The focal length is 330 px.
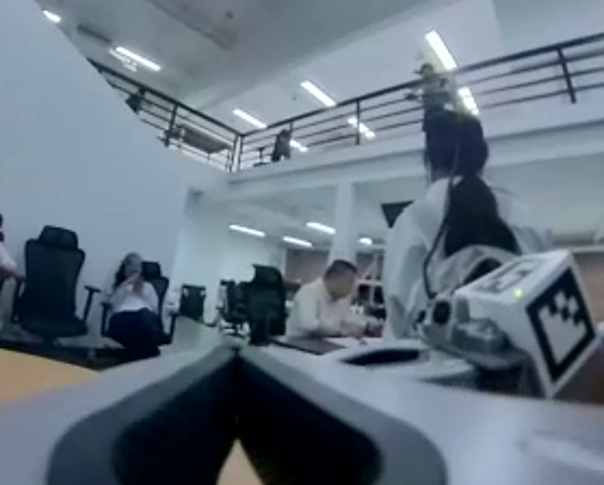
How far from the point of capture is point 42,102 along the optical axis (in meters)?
1.92

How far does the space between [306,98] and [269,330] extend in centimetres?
548.4

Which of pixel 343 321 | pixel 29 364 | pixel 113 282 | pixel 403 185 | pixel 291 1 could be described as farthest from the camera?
pixel 291 1

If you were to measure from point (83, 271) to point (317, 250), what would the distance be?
14.504 ft

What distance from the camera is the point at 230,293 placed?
18.192ft

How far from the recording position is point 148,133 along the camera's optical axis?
2.84 metres

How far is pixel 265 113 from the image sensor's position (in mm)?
6928

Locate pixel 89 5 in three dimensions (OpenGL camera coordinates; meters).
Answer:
(-3.618, 4.199, -3.971)

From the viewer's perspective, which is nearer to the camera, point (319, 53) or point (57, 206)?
point (57, 206)

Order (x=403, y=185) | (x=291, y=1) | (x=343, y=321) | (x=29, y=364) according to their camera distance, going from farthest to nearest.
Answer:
(x=291, y=1), (x=403, y=185), (x=343, y=321), (x=29, y=364)

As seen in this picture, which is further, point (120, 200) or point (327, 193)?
point (327, 193)

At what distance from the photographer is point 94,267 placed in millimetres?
2396

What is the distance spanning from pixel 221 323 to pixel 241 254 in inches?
51.52

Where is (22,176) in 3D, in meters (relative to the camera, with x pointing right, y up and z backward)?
(-2.115, 0.444, -1.865)

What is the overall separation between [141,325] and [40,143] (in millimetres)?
1677

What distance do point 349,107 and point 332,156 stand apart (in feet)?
3.98

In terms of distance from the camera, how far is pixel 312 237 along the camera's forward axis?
6146 mm

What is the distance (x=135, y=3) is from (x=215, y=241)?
4544mm

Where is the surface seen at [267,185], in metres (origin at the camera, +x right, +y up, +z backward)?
(-0.496, 0.845, -4.748)

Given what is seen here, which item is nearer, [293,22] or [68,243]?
[68,243]

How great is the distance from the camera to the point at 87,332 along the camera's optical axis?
1.95m

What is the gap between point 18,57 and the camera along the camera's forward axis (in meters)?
1.69

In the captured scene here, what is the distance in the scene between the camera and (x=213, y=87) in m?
5.74
